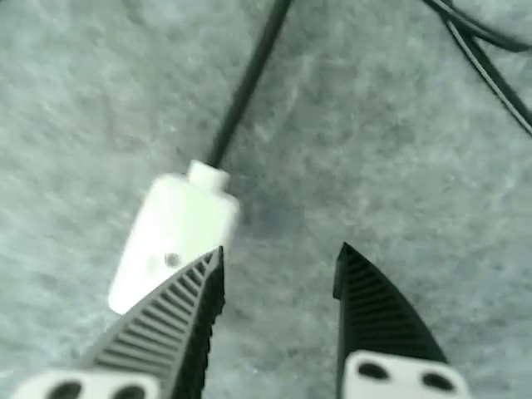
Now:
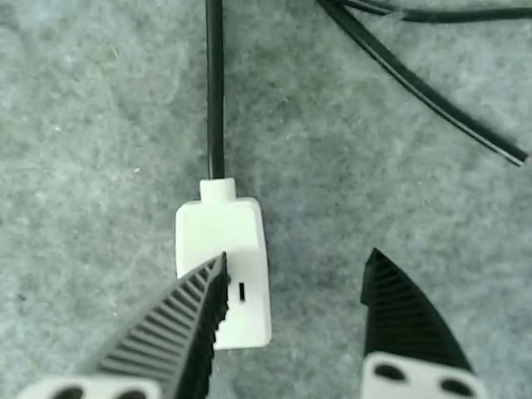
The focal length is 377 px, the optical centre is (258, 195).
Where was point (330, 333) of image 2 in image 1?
hidden
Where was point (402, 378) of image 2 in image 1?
on the gripper
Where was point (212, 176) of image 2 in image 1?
moved
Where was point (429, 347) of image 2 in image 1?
on the gripper
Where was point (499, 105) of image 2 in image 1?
out of view
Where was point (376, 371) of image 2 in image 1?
on the gripper
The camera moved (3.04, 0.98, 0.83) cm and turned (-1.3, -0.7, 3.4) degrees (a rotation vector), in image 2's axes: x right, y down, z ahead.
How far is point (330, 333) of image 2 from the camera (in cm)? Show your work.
In image 1: hidden, so can't triangulate
Depth by eye ≈ 13.2 cm
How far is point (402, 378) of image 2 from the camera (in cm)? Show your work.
In image 1: it moves with the camera, so can't triangulate
Depth by eye ≈ 7.1 cm
